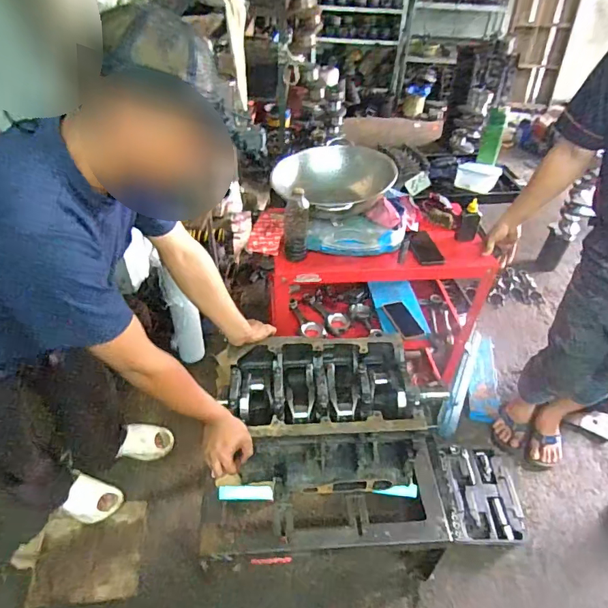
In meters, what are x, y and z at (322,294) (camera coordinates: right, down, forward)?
(0.070, -0.037, 1.696)

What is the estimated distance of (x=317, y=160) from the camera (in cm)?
133.5

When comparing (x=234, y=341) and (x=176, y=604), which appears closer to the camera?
(x=234, y=341)

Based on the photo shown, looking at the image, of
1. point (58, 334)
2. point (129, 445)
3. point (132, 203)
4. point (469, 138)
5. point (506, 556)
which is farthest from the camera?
point (469, 138)

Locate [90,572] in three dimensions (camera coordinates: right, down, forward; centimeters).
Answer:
(-64.0, 80.3, 135.7)

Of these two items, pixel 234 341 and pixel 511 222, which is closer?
pixel 234 341

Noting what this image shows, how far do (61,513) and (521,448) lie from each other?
1.590m

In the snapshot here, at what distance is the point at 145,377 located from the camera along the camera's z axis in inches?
30.17

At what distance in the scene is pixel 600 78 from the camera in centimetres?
107.6

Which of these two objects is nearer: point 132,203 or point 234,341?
point 132,203

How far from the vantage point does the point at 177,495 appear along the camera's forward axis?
5.100 ft

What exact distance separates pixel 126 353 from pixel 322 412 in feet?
1.574

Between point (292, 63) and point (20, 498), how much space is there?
2251 mm

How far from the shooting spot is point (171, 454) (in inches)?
64.05

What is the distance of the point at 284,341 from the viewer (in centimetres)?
113.6

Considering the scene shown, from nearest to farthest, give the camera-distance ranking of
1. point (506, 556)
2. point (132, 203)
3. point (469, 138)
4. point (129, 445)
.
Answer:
point (132, 203) → point (506, 556) → point (129, 445) → point (469, 138)

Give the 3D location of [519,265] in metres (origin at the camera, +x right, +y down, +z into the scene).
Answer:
(1.255, -0.224, 2.634)

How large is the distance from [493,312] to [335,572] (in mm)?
1461

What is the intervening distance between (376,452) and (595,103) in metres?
0.997

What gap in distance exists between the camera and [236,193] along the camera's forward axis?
7.518 ft

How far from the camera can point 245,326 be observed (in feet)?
3.598

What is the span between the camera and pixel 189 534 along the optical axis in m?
1.482

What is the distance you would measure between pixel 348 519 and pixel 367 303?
0.727 m
